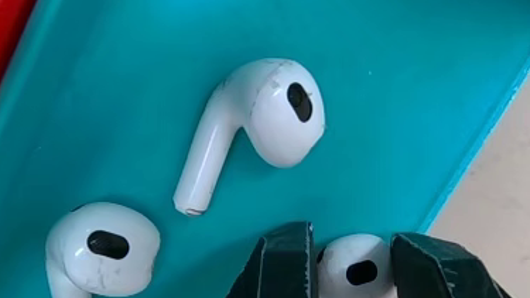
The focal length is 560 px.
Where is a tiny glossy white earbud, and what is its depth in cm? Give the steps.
Position in the image: (102, 246)
Edge pixels: (46, 246), (118, 296)
Span in pixels = √((118 − 46)² + (296 − 246)²) = 88 px
Actual span ≈ 1.5 cm
Distance = focal length × actual span / span in pixels = 560 × 1.5 / 88 = 9.5 cm
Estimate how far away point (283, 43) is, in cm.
9.9
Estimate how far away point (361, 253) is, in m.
0.096
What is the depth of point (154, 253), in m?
0.100
